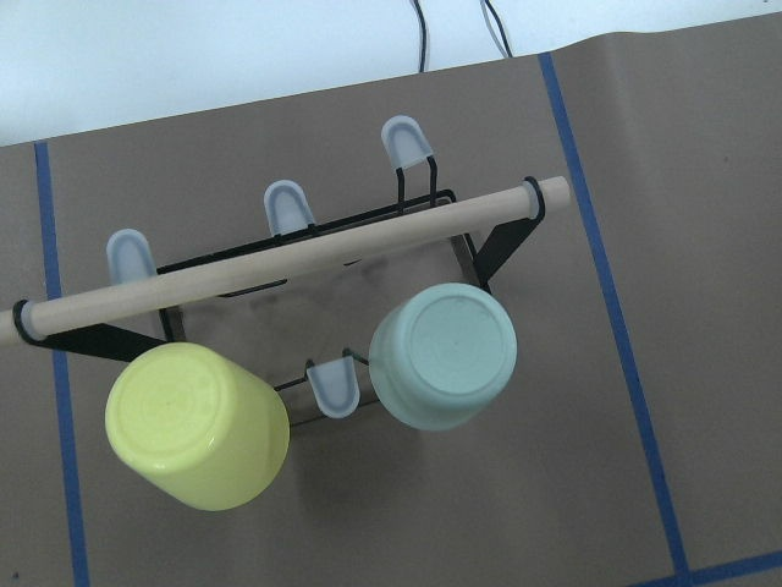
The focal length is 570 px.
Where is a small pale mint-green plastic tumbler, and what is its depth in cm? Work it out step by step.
Location: (444, 349)
Opposite edges: (396, 309), (488, 401)
Size in the image = √((488 - 396)² + (401 - 309)²) = 130 px
Real size ≈ 6.0 cm
Depth = focal length · real size / size in the image = 570 · 6.0 / 130 = 26.3 cm
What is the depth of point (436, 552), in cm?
39.3
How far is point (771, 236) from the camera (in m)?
0.43
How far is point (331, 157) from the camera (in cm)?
44.1
